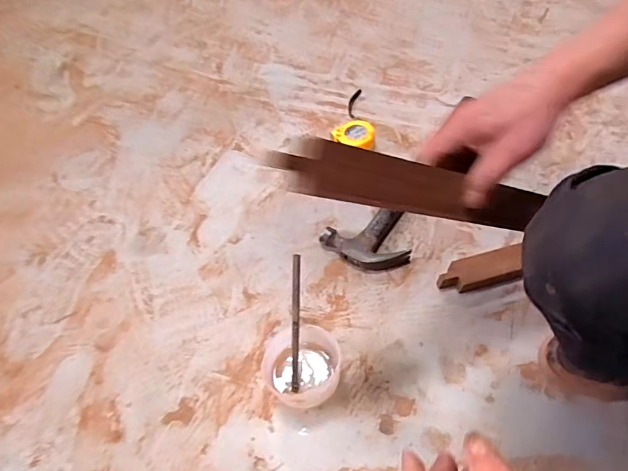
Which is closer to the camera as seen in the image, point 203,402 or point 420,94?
point 203,402

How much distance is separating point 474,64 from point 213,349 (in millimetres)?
751

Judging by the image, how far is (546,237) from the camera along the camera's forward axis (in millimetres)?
291

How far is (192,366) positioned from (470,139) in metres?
0.471

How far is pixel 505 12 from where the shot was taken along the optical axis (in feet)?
3.210

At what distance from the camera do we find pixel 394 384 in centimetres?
58.0

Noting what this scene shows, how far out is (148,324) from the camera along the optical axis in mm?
643

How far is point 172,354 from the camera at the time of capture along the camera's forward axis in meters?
0.618

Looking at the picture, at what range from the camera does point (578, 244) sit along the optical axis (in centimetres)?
26.3

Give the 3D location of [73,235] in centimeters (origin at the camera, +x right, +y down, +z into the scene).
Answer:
(-40.9, 0.1, 73.4)

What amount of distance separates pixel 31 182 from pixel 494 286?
0.817m

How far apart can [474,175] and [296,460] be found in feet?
1.335

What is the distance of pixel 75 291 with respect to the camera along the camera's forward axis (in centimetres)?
67.9

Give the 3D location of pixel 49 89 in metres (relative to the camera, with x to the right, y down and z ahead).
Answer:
(-0.568, -0.313, 0.929)

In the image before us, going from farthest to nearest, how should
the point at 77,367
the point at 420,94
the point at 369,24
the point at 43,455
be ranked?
the point at 369,24 > the point at 420,94 > the point at 77,367 > the point at 43,455

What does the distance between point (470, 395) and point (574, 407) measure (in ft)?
0.434

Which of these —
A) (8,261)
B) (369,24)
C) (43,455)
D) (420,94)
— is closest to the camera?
(43,455)

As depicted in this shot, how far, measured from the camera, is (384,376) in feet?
1.922

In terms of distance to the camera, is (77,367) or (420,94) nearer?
(77,367)

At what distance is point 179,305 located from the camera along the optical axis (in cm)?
65.5

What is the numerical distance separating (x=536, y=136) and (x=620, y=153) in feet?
1.826

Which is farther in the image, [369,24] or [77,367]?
[369,24]

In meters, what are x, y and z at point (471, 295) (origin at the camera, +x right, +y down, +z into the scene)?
(0.232, 0.088, 0.637)
